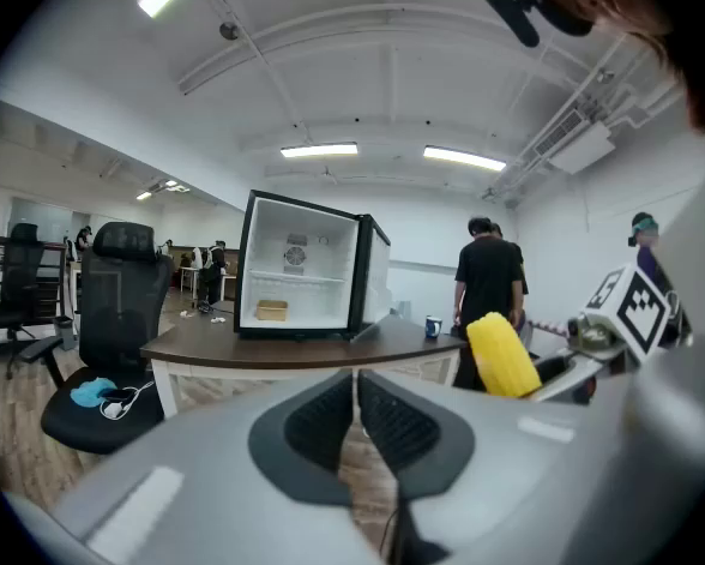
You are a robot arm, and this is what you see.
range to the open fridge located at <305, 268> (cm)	82.6
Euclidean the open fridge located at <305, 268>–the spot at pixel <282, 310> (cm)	26.1
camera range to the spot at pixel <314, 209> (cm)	61.1
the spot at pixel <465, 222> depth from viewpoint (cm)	355.7
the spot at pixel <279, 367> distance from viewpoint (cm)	45.6
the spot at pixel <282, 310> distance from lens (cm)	62.8
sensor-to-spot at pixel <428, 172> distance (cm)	327.5
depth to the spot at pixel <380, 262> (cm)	85.9
